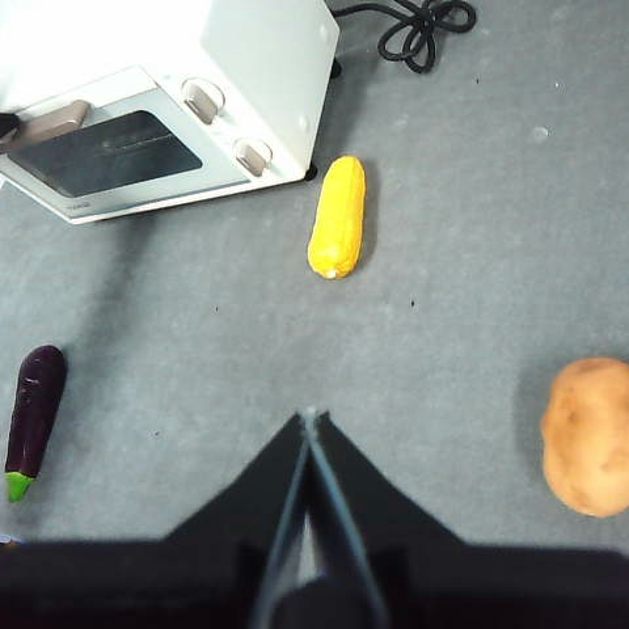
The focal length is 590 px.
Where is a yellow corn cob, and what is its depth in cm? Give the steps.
Location: (337, 215)
Edge pixels: (317, 212), (363, 221)
Apparent size = √((363 - 317)² + (221 - 212)²) = 47 px
Actual size ≈ 4.3 cm
Distance = focal length · actual size / apparent size = 590 · 4.3 / 47 = 54.0 cm
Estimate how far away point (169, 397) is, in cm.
58.3
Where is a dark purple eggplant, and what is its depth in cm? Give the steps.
Location: (36, 416)
Edge pixels: (22, 497), (48, 345)
Apparent size = √((48 - 22)² + (497 - 345)²) = 154 px
Actual size ≈ 16.3 cm
Distance = focal length · actual size / apparent size = 590 · 16.3 / 154 = 62.4 cm
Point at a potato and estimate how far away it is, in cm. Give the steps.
Location: (602, 435)
Edge pixels: (602, 357), (602, 516)
Apparent size = 516 - 357 = 159 px
Actual size ≈ 9.1 cm
Distance = focal length · actual size / apparent size = 590 · 9.1 / 159 = 33.8 cm
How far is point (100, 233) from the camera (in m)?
0.77
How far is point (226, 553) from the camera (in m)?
0.06
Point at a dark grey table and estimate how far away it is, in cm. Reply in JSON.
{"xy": [448, 326], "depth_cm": 46.6}
